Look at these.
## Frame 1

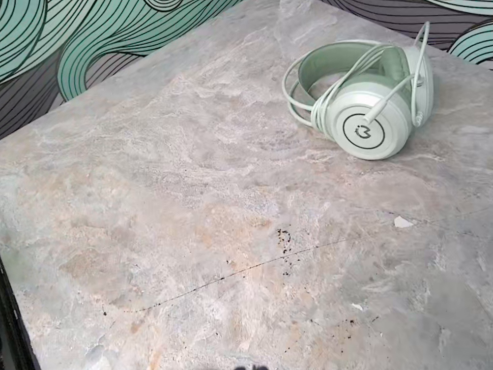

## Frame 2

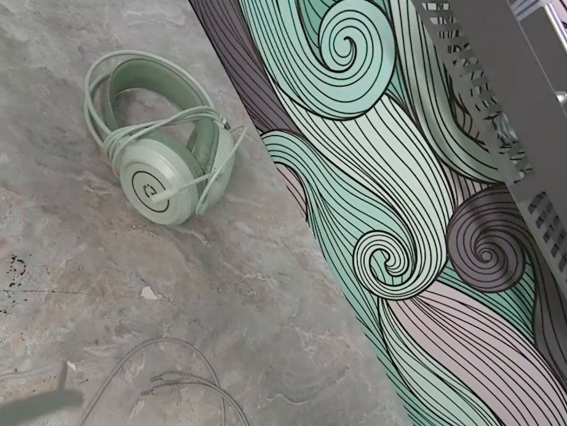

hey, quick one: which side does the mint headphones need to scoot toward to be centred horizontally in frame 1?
Left
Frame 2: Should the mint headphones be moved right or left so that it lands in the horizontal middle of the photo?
Right
